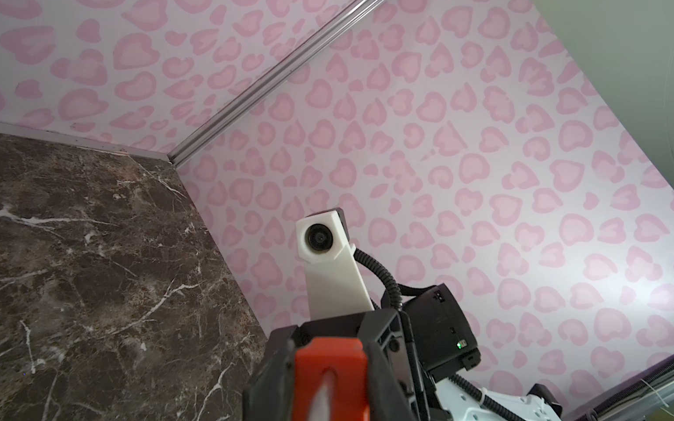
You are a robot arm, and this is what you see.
The range from the camera to the point at column 278, row 153 is 77.3 centimeters.
The range from the camera to the point at column 377, row 109 is 73.4 centimeters.
Of the point at column 98, row 63 and the point at column 293, row 208, the one farther from the camera is the point at column 293, row 208.
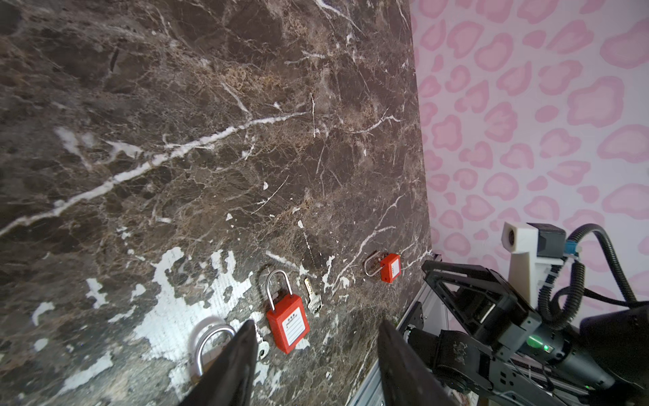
The range from the camera to the point at column 391, row 127 is 48.3 centimeters.
The range from the camera to the point at column 488, row 237 is 63.9 centimeters.
Of the point at column 499, row 282 and the point at column 351, row 63, the one farther from the camera is the point at column 351, row 63.
